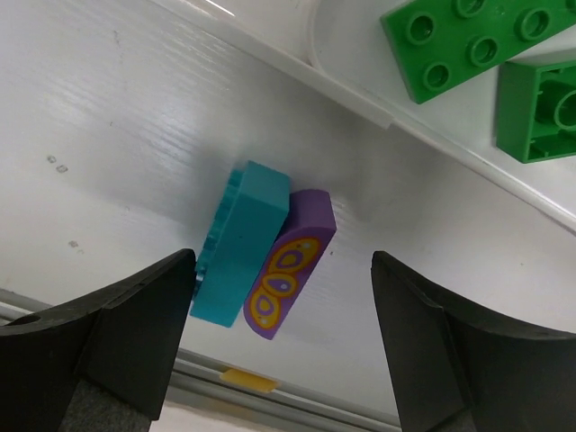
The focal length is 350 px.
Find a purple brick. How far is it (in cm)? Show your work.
Location: (290, 274)
Endpoints: (260, 335), (323, 190)
Size in the image = sqrt((323 - 260)^2 + (335 - 190)^2) = 158 px
Real size ≈ 6.9 cm
Distance = focal length * real size / size in the image = 350 * 6.9 / 158 = 15.3 cm
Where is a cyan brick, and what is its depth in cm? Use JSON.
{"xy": [244, 244], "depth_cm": 13.1}
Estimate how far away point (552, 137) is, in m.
0.122
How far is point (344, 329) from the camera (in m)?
0.197
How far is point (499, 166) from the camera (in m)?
0.146
